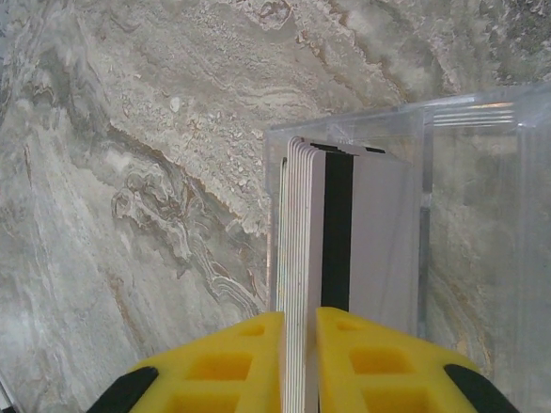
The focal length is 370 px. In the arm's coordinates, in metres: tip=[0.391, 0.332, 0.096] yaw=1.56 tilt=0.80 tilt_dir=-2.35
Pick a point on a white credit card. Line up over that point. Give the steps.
White credit card: at (348, 227)
Where the gripper would land: (306, 324)
Gap right in the image ≈ 0.007 m
Gap up in the image ≈ 0.025 m
Image right, in the arm's axes = (cos(yaw), sin(yaw)) = (cos(1.56), sin(1.56)) = (0.011, 1.000)
Image up, in the arm's axes = (-sin(yaw), cos(yaw)) = (-1.000, 0.011)
Move = gap right × image right + gap up × image up = 0.007 × (0.011, 1.000) + 0.025 × (-1.000, 0.011) = (-0.025, 0.007) m
New position = tip + move = (0.391, 0.332) + (-0.025, 0.007) = (0.366, 0.339) m
Distance to move = √((-0.025)² + 0.007²) = 0.026 m
Lined up to begin with (within 0.02 m)? 0.026 ≥ 0.02, so no
